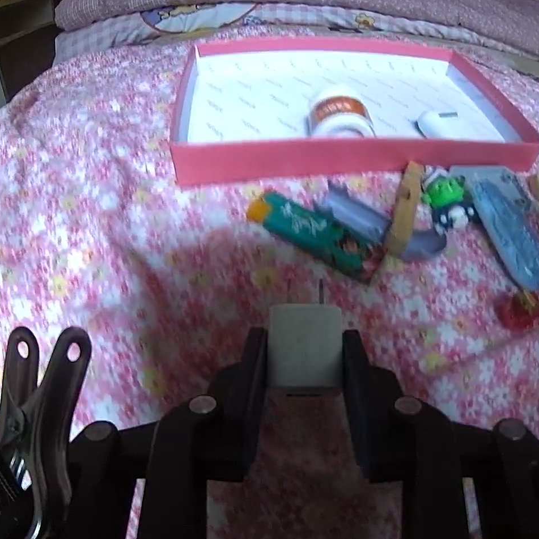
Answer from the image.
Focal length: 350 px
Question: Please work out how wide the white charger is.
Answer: 2.4 centimetres

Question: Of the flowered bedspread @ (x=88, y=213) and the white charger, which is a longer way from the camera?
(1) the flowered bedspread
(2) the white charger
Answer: (1)

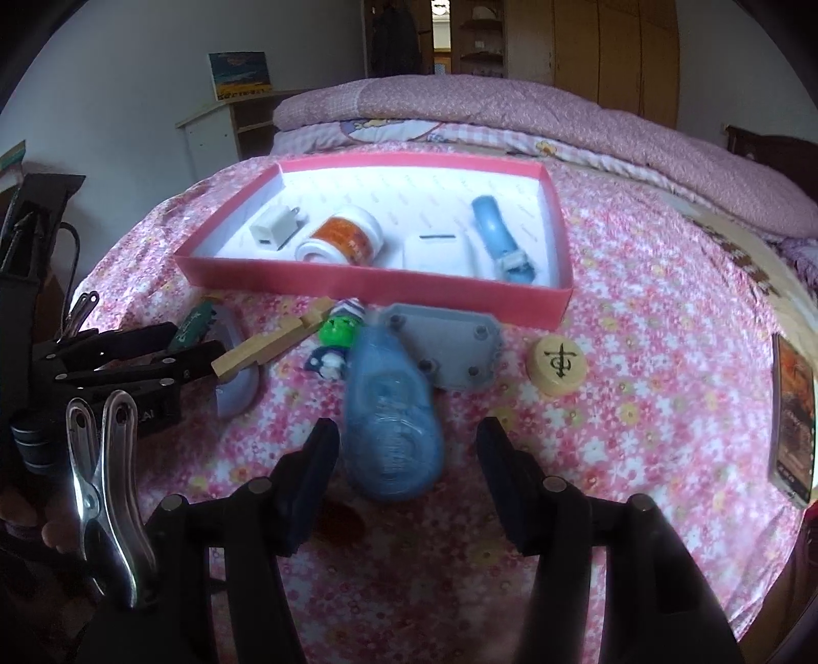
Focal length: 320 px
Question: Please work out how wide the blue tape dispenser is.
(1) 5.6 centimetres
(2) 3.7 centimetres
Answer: (2)

